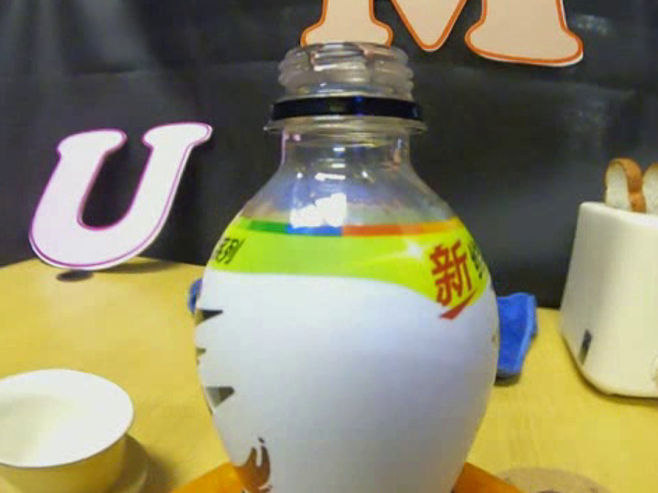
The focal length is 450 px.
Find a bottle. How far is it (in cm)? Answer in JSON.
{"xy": [348, 324], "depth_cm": 6.8}
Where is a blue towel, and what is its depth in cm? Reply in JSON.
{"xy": [516, 303], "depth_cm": 53.4}
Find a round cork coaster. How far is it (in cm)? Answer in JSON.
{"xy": [559, 489], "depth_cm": 21.7}
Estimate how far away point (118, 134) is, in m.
0.642
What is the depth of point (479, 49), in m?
0.497
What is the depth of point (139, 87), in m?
0.604
